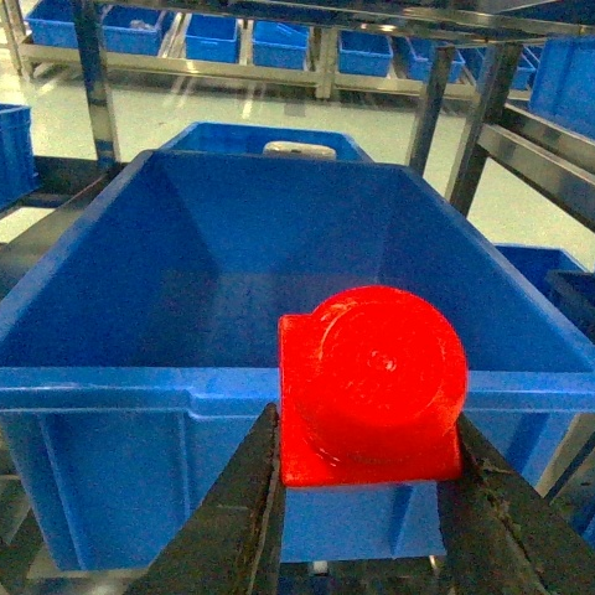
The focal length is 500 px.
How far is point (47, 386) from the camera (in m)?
0.222
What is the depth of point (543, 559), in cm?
6.2
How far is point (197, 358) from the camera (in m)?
0.550
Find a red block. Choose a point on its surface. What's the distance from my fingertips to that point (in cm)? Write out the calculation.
Where the fingertips would meet: at (359, 420), depth ≈ 10.1 cm
Red block: at (370, 387), depth ≈ 7.2 cm
Ahead = object depth - fingertip depth = 7.2 - 10.1 = -2.9 cm
Right of the fingertips ≈ -0.1 cm
Down from the fingertips ≈ -1.1 cm
Distance = √(ahead² + right² + down²) = √((-2.9)² + (-0.1)² + (-1.1)²) = 3.1 cm
